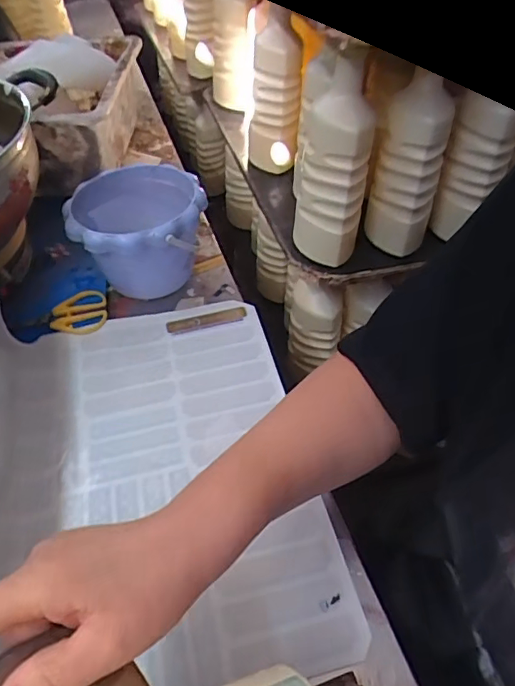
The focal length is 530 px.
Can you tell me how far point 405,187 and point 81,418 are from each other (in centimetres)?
42.1

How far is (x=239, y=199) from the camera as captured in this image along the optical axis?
113.8cm

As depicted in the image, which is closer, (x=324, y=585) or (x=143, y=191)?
(x=324, y=585)

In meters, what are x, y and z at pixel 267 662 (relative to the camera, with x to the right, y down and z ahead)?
(0.007, 0.228, 0.379)

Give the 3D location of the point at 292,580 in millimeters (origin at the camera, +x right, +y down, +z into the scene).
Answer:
(27, 186, 417)

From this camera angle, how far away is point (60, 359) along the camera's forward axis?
0.586 m

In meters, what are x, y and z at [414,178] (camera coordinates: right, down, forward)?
(0.170, -0.178, 0.575)

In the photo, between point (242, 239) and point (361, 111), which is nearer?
point (361, 111)

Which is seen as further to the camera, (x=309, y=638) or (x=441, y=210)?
(x=441, y=210)

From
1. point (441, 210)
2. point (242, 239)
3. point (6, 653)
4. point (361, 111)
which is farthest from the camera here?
point (242, 239)

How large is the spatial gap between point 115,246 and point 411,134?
1.071 ft

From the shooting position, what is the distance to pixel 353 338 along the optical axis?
414 millimetres

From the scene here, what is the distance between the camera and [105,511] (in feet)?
1.556

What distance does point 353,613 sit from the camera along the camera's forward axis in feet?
1.293

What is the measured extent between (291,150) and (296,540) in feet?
1.840

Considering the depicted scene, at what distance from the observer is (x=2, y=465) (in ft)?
1.596

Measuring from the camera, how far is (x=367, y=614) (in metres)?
0.394

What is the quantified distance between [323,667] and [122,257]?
1.400ft

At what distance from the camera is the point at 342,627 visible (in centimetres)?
38.9

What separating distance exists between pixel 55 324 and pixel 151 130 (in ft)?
1.759

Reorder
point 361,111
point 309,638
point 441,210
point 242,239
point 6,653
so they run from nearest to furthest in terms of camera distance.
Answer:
point 6,653, point 309,638, point 361,111, point 441,210, point 242,239

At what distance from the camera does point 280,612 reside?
0.401 meters

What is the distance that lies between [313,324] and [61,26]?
0.998 metres
